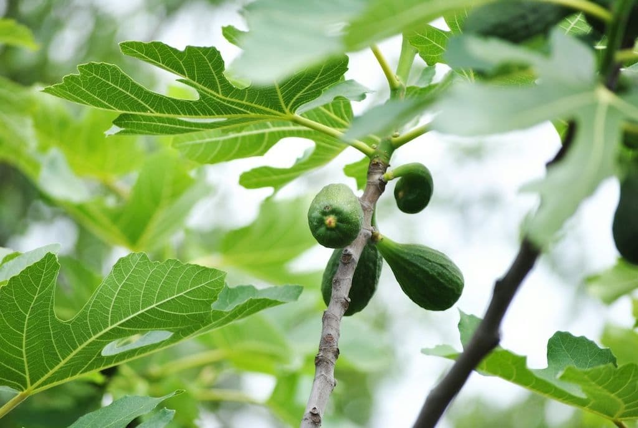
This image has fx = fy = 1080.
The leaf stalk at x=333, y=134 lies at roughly 576 millimeters from the camera.
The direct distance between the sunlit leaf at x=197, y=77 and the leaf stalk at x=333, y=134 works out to 77 millimeters.
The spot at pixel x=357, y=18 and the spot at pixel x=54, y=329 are 257 millimeters apart.
